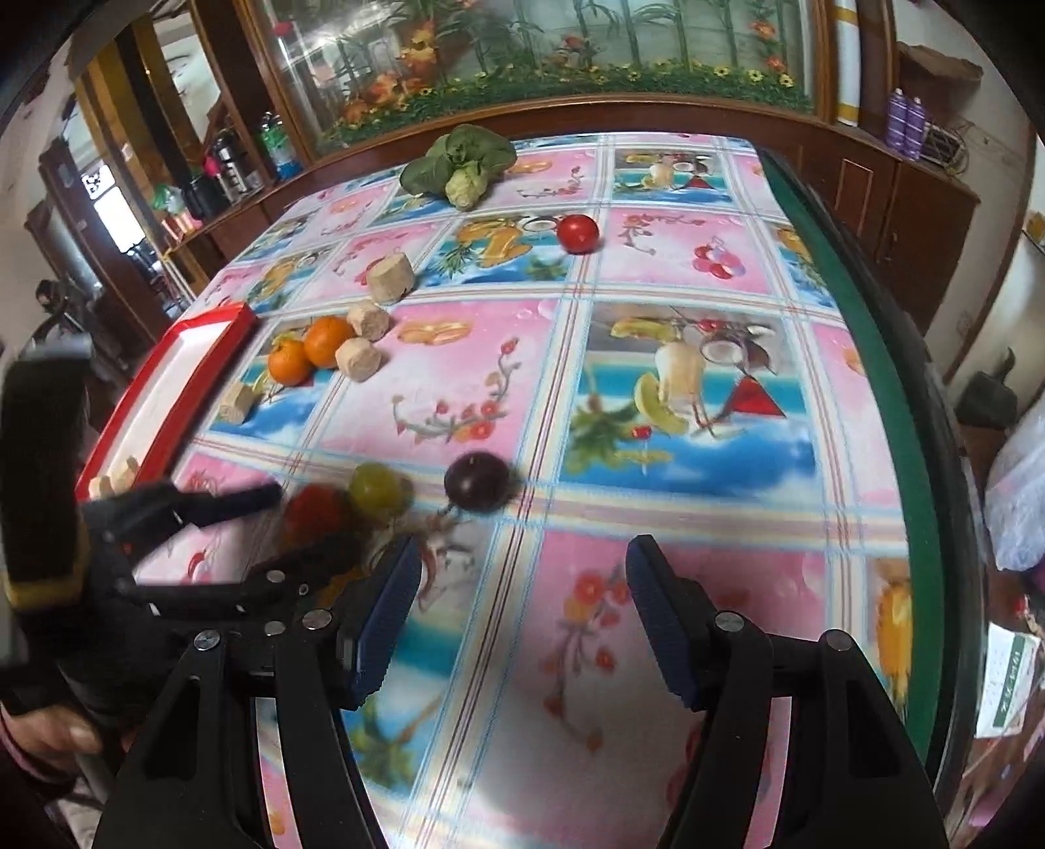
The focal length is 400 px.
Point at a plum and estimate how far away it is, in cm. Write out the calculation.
Position in the image: (477, 482)
Edges: (444, 482), (511, 482)
Span in pixels = 511 - 444 = 67 px
True span: about 2.8 cm
Distance from the camera = focal length * true span / span in pixels = 400 * 2.8 / 67 = 16.7 cm
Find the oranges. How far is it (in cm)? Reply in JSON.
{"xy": [311, 350], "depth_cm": 23.5}
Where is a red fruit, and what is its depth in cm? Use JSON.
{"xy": [314, 513], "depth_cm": 16.0}
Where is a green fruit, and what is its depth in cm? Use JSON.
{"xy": [376, 488], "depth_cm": 16.7}
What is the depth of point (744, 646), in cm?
6.5
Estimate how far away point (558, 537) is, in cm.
15.7
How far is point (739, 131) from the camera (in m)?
0.761
